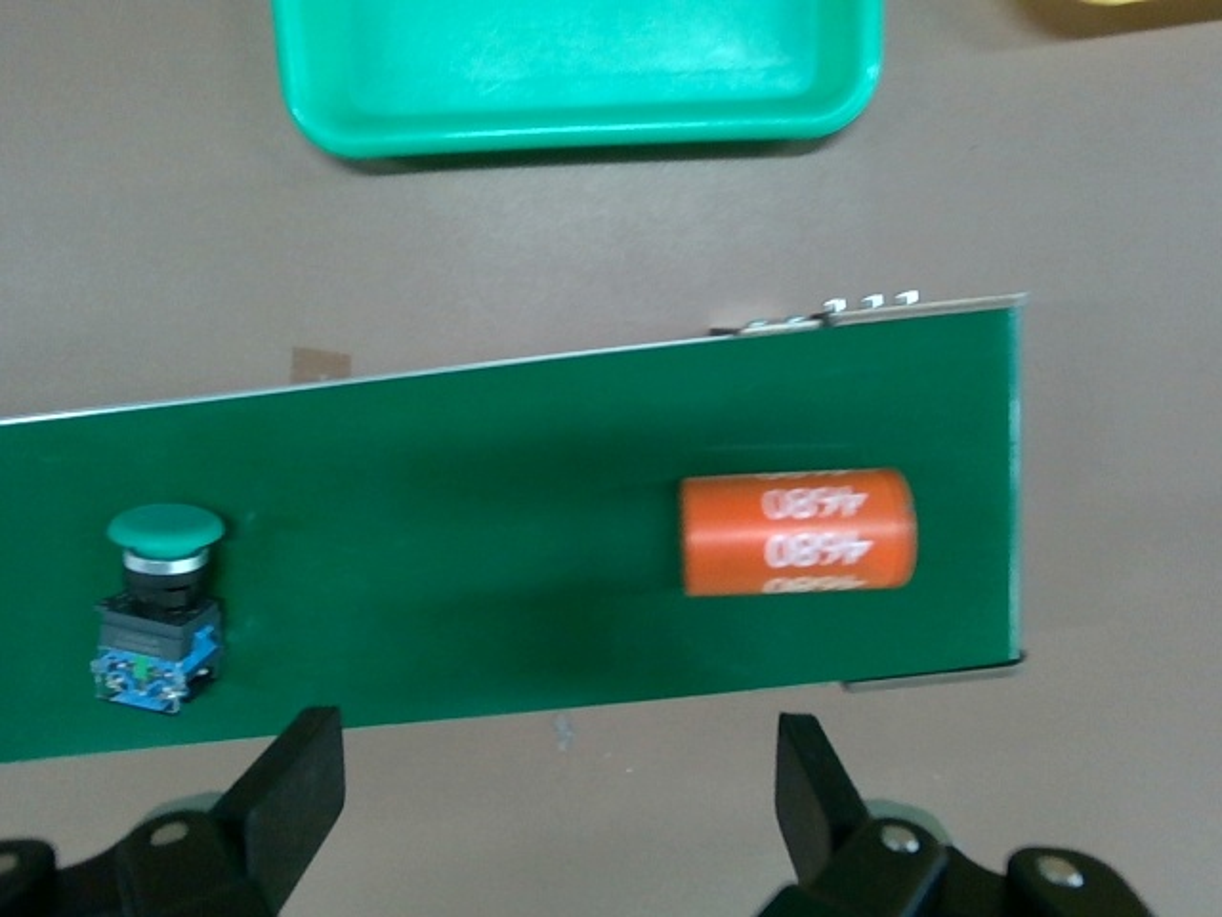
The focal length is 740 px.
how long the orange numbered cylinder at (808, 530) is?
Approx. 85 mm.
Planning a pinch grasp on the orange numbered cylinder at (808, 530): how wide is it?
Approx. 43 mm.
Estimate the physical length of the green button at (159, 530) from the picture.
Approx. 45 mm.
